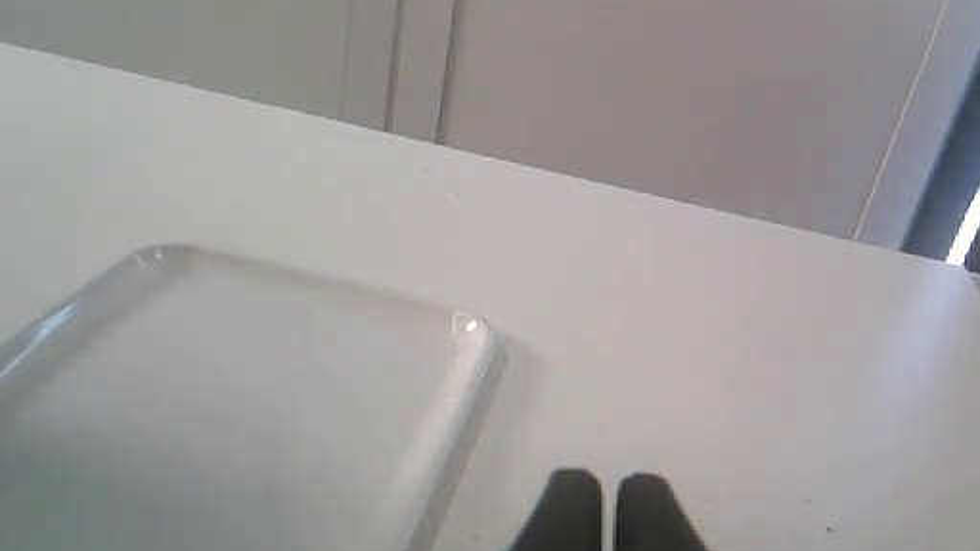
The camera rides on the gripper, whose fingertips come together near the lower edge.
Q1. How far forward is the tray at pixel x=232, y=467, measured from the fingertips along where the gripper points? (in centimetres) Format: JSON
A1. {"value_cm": 23.9}

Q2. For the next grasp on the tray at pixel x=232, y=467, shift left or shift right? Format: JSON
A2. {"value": "left"}

